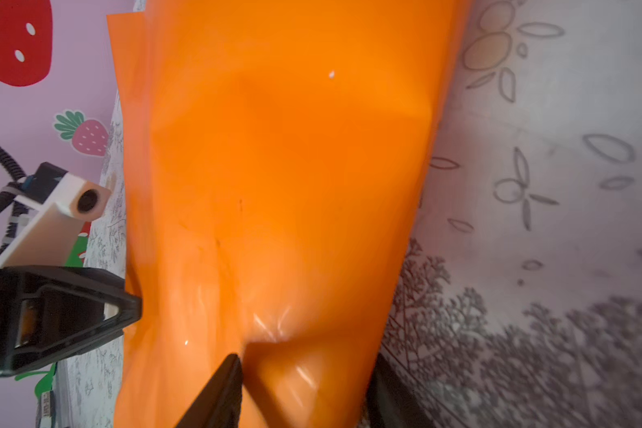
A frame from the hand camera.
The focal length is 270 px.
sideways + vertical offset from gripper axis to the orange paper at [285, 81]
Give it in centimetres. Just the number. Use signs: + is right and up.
(-0.4, 8.4)

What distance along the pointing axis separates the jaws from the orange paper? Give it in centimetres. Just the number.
1.9

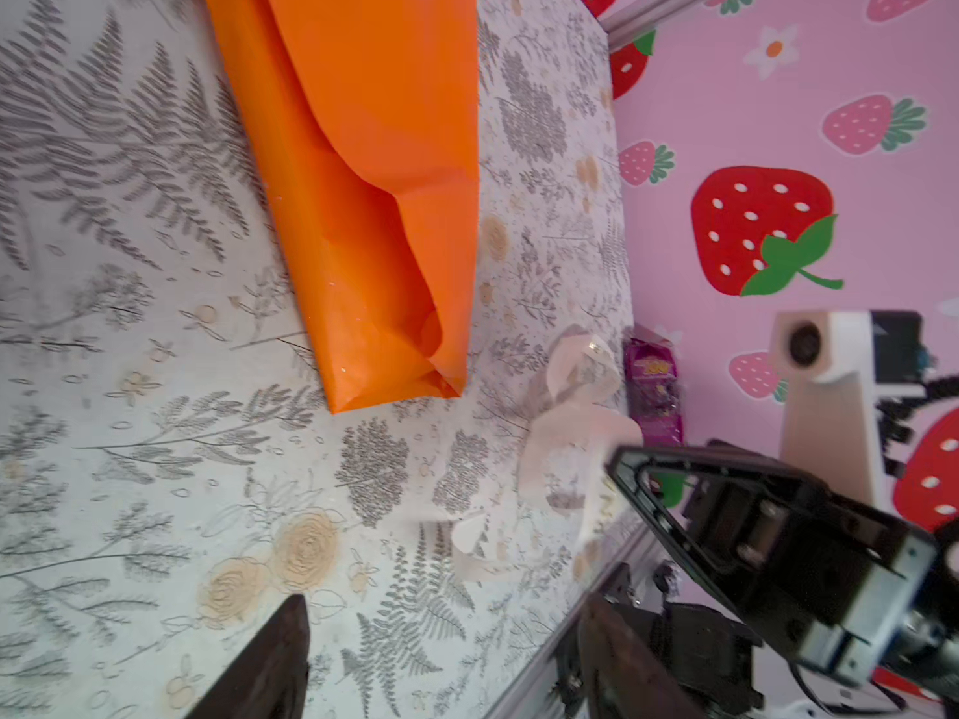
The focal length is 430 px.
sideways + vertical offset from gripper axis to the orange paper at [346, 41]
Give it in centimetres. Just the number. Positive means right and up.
(-4.8, 12.7)

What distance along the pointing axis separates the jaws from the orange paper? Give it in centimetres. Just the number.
20.5

